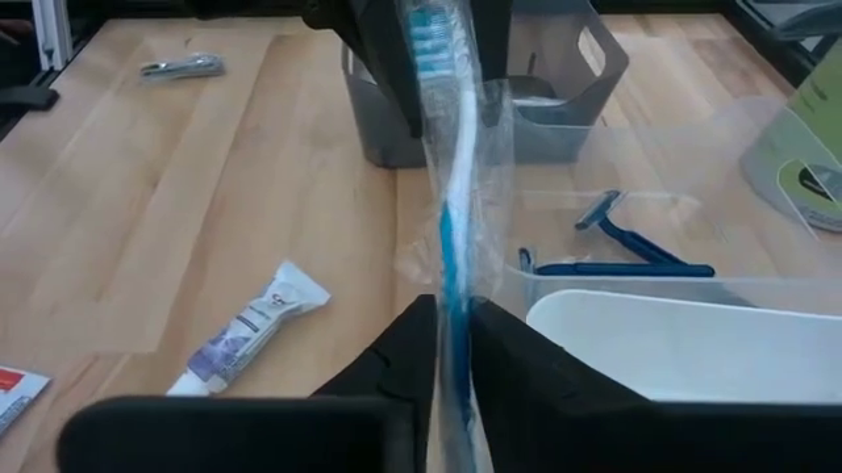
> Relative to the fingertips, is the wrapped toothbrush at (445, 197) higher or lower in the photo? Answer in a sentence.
In the photo, the wrapped toothbrush at (445, 197) appears higher than the fingertips.
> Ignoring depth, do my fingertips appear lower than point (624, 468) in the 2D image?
No.
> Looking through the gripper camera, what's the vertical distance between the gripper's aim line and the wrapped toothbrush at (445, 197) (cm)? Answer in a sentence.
Go 2.7 cm up.
